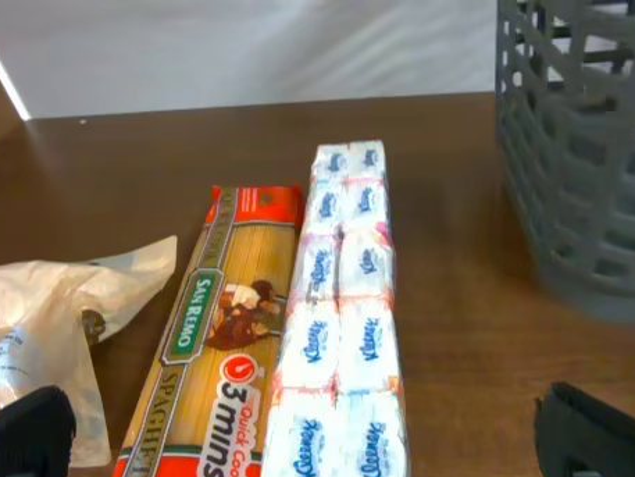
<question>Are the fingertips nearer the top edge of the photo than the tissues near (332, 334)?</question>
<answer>No.</answer>
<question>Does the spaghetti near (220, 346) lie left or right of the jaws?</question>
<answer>left</answer>
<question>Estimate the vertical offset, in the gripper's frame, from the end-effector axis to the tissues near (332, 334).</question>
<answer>For the arm to point straight at the tissues near (332, 334), its up/down shift in the gripper frame is 5.5 centimetres down.</answer>
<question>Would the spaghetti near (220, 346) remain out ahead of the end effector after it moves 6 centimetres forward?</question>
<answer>yes</answer>
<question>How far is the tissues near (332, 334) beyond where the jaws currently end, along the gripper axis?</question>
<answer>About 10.2 centimetres, forward only.</answer>
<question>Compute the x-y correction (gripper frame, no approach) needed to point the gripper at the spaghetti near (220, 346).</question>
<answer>Move the gripper 5.6 centimetres to the left and 9.2 centimetres down.</answer>
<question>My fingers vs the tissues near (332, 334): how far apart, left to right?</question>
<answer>0.7 centimetres to the right, more or less.</answer>
